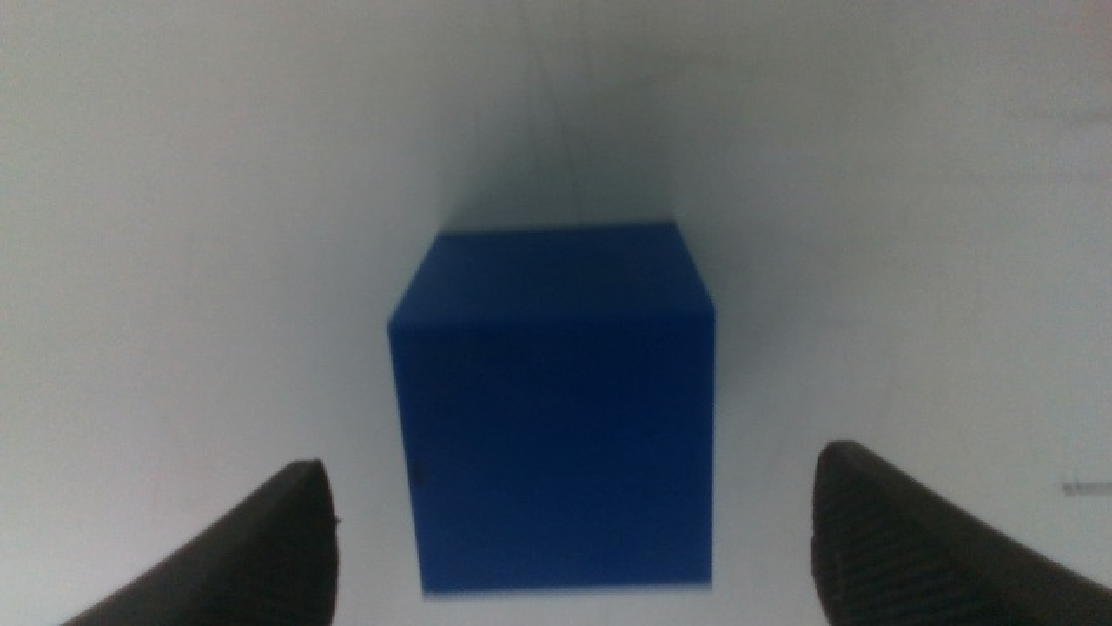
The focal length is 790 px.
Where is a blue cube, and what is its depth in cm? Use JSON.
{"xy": [553, 320], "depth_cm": 12.2}
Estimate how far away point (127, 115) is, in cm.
16.0
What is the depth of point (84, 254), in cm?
17.1
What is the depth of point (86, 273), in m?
0.17
